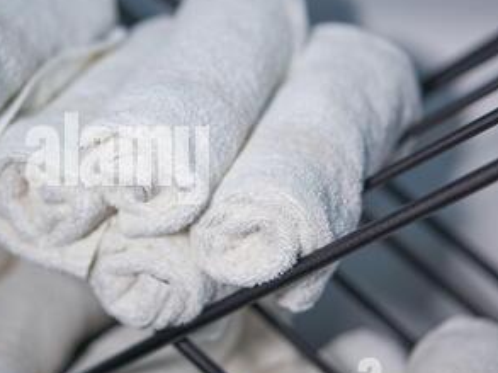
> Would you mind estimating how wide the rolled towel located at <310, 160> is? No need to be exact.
10 centimetres.
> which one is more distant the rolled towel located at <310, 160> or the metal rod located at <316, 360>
The metal rod.
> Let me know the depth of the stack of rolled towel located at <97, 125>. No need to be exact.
112 centimetres.
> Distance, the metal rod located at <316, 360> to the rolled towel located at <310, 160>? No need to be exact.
26 centimetres.
